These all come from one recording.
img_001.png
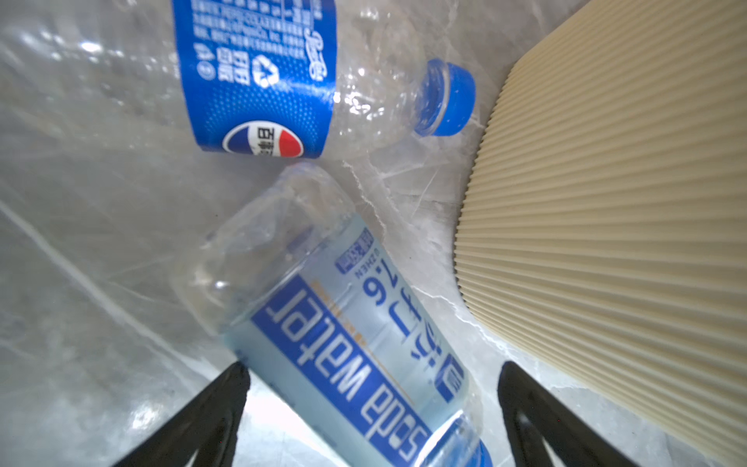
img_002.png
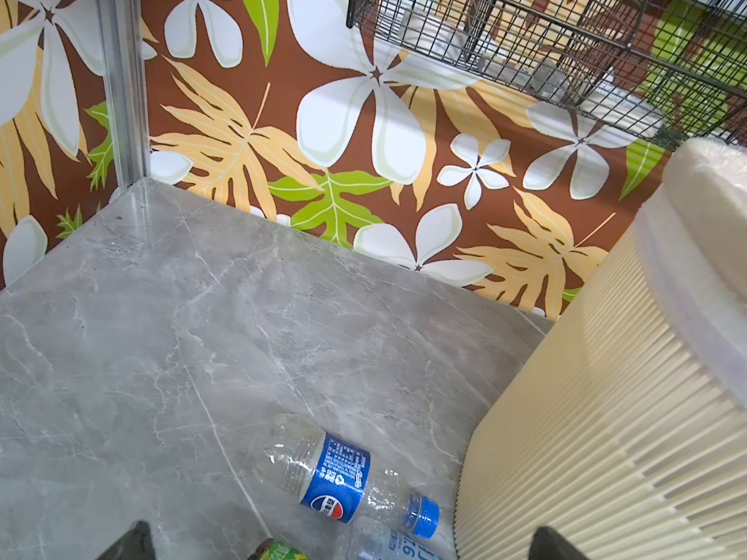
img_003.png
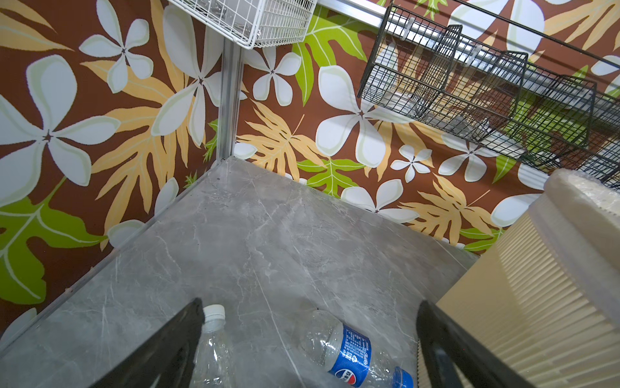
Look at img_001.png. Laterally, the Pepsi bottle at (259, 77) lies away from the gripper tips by 3cm to the left.
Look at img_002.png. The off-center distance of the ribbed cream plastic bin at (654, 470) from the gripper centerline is 15cm to the right.
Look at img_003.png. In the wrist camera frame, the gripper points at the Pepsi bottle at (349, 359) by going down.
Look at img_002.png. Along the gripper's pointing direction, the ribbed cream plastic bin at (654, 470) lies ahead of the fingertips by 8cm.
